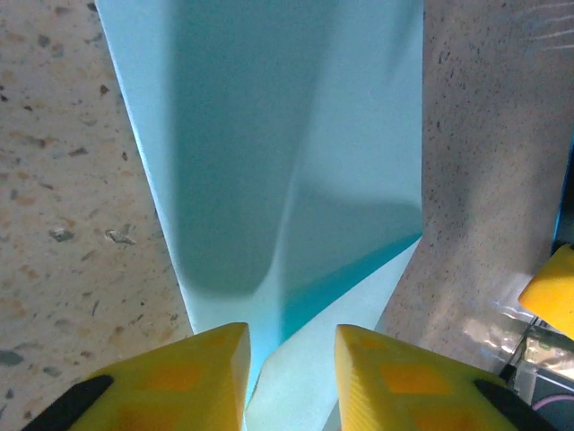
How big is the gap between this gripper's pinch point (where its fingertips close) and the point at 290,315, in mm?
34

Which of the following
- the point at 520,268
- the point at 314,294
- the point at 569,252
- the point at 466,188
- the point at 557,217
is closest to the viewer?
the point at 314,294

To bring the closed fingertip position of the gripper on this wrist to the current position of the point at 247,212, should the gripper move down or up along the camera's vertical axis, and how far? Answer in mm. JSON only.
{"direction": "up", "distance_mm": 35}

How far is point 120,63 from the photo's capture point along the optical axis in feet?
0.242

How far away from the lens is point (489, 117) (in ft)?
0.752

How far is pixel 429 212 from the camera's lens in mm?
192

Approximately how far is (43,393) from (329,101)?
113mm

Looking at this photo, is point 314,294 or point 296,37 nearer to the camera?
point 296,37

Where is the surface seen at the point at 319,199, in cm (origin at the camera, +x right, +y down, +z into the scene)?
(1.2, -0.5, 12.6)

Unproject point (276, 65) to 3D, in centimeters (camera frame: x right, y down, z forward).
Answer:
(-0.3, -4.4, 10.2)

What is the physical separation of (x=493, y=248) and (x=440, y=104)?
17.2 centimetres

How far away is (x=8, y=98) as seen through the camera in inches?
2.47

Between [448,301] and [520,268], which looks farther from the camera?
[520,268]

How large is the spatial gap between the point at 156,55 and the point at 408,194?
132 mm

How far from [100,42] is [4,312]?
0.057 meters

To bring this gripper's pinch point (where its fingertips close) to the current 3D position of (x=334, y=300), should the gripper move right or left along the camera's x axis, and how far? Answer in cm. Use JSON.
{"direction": "right", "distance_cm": 1.9}

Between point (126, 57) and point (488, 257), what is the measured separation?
302mm

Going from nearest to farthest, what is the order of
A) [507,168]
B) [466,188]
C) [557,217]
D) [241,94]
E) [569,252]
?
[241,94] → [569,252] → [466,188] → [507,168] → [557,217]

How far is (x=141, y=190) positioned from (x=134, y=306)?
0.029 m

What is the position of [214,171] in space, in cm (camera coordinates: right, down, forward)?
(-1.9, -1.2, 9.4)

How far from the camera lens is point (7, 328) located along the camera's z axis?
69 millimetres

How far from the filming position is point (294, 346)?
132 millimetres

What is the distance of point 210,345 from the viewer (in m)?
0.077

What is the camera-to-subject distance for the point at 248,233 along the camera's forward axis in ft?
0.349

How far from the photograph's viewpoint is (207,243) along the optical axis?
9.7 centimetres

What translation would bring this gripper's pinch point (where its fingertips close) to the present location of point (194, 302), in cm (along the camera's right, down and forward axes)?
(-2.7, -1.0, 0.5)

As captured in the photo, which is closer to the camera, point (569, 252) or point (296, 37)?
point (296, 37)
